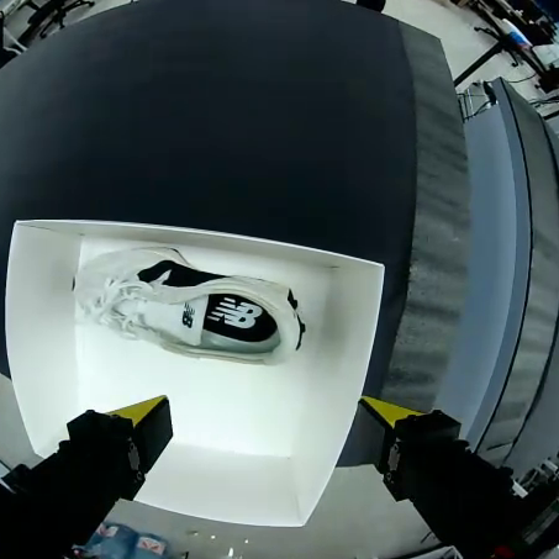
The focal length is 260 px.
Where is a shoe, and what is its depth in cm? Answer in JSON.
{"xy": [148, 295], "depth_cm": 24.3}
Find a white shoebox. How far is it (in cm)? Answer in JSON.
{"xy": [249, 457], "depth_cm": 35.0}
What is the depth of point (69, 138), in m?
0.291
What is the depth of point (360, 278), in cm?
23.0
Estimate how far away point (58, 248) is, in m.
0.265
